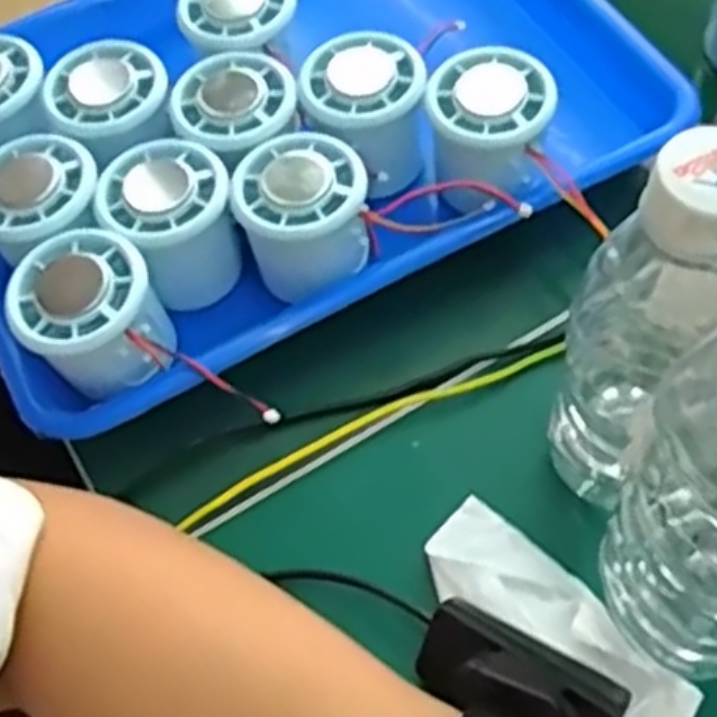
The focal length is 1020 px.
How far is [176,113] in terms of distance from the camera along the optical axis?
0.452 meters

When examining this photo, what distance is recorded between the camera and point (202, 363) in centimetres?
41.7

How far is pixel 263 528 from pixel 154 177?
6.20 inches

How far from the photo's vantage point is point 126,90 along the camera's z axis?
459 mm

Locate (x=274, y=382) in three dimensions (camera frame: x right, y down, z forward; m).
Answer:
(-0.035, 0.010, 0.430)

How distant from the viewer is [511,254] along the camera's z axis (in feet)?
1.477

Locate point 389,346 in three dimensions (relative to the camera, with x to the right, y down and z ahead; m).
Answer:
(0.013, -0.005, 0.449)

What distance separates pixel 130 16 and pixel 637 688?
0.420 meters

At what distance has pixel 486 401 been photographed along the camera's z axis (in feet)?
1.430

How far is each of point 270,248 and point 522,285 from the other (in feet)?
0.374

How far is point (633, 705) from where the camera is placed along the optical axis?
353 millimetres

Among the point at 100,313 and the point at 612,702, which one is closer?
the point at 612,702

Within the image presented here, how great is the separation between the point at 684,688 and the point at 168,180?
0.949 feet

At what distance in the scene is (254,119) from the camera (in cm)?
44.6

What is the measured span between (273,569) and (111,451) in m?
0.081

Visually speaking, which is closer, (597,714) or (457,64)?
(597,714)

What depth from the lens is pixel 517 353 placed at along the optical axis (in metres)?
0.443

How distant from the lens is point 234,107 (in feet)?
1.472

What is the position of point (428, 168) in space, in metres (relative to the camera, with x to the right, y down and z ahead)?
(0.031, -0.086, 0.459)

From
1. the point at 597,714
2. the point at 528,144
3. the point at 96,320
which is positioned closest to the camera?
the point at 597,714

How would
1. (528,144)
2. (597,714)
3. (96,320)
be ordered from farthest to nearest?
(528,144) > (96,320) > (597,714)

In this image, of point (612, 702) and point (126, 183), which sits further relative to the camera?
point (126, 183)

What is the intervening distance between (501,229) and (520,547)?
137mm
